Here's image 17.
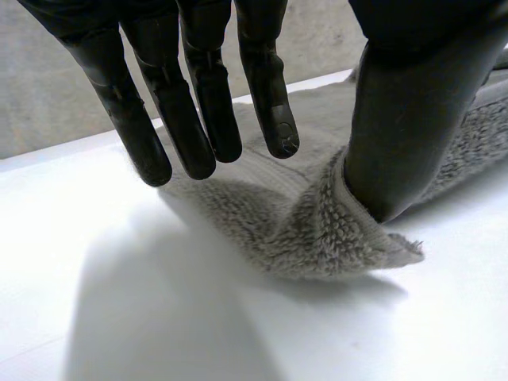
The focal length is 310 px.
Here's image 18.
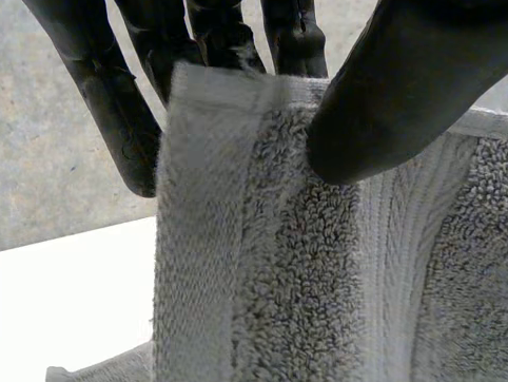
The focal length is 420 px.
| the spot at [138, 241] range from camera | 0.604 m. |
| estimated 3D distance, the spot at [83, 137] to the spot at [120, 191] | 0.101 m. |
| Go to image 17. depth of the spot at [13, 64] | 0.512 m. |
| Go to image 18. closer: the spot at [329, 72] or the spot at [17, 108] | The spot at [17, 108]. |
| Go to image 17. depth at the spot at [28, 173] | 0.453 m. |
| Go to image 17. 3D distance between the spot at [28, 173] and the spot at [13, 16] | 0.259 m. |
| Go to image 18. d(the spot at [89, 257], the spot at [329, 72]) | 0.559 m. |
